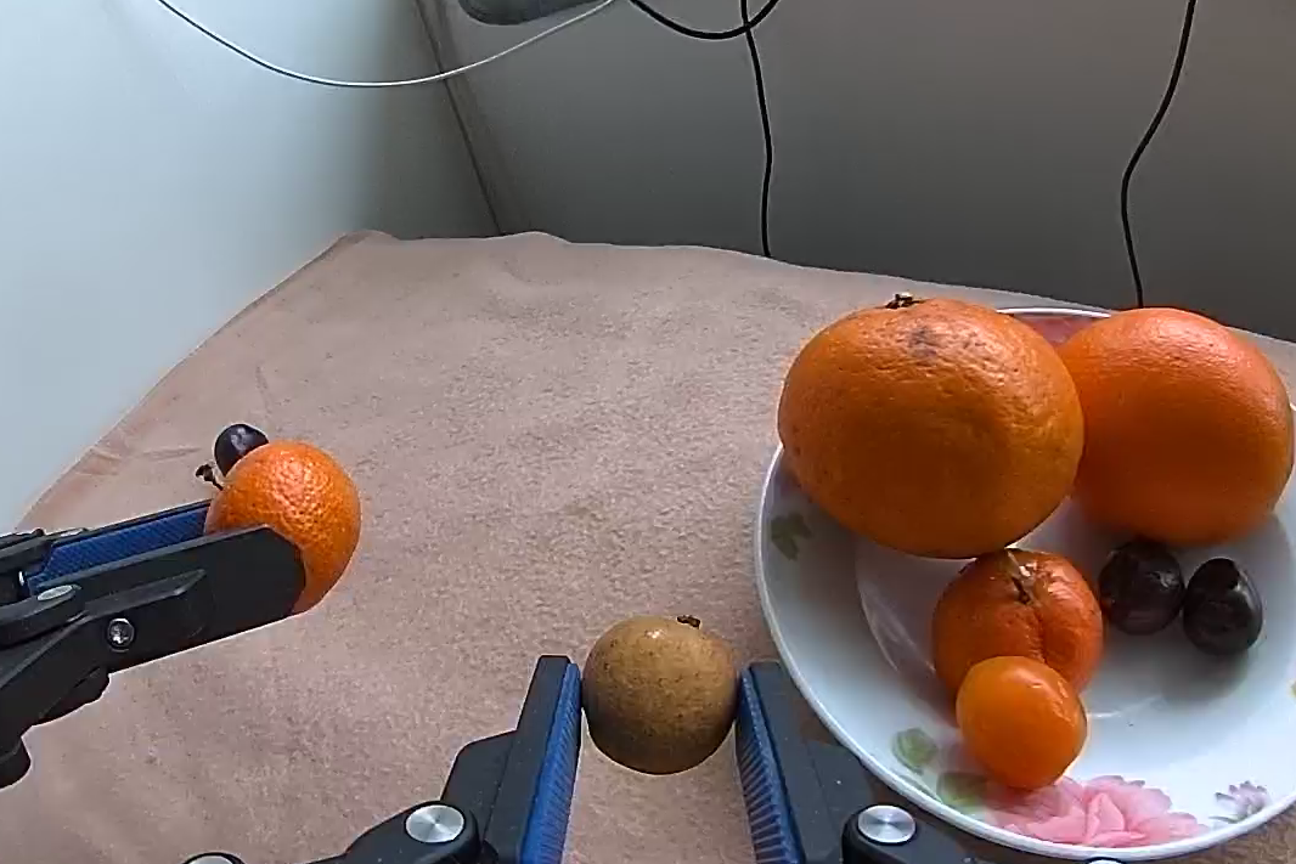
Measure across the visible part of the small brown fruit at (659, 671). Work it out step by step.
Actual span ≈ 2.5 cm
Endpoints: (659, 617), (659, 773)
Span in pixels = 773 − 617 = 156 px
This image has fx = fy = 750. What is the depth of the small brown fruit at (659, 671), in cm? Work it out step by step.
Depth = focal length × actual span ÷ span in pixels = 750 × 2.5 ÷ 156 = 12.0 cm
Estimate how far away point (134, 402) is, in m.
0.37
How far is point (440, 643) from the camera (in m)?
0.22
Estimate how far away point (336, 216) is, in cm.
47.1
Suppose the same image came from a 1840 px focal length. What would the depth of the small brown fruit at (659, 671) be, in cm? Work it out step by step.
Depth = focal length × actual span ÷ span in pixels = 1840 × 2.5 ÷ 156 = 29.5 cm
